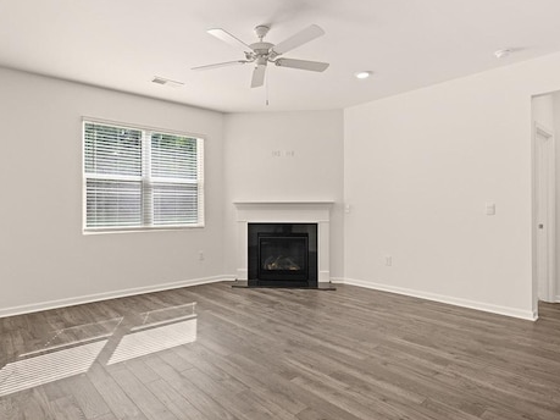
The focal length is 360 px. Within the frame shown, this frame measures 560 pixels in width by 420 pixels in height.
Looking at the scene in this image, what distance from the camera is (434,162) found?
4759 mm

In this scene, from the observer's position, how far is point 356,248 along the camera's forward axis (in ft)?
18.3

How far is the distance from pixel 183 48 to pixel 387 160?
10.4 ft

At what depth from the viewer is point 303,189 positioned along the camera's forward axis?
18.8 ft

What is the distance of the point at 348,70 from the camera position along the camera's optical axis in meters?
4.08

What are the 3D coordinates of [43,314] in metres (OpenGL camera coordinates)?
(-2.59, -1.14, -3.68)

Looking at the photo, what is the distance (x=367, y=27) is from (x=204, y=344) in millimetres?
2987

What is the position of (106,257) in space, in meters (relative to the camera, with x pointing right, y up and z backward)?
(-2.23, -0.60, -4.39)

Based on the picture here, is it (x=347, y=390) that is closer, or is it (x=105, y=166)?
(x=347, y=390)

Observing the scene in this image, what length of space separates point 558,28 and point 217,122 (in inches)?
160

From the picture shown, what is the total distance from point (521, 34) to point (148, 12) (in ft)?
10.4

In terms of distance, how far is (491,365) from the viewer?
9.23ft

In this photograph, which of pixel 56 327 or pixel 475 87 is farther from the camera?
pixel 475 87

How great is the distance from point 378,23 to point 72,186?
3.67 meters

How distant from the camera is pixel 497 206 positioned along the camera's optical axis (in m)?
4.25

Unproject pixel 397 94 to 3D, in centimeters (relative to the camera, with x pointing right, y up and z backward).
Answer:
(155, 156, -509)

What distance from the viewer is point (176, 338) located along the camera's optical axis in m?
3.11

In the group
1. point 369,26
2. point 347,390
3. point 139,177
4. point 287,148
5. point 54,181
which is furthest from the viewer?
point 287,148

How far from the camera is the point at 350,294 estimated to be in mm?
4916

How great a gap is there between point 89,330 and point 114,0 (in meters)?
2.82

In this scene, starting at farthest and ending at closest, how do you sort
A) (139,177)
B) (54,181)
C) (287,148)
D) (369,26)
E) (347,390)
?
(287,148)
(139,177)
(54,181)
(369,26)
(347,390)

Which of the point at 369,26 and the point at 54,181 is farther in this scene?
the point at 54,181

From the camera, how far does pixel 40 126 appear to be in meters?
3.83
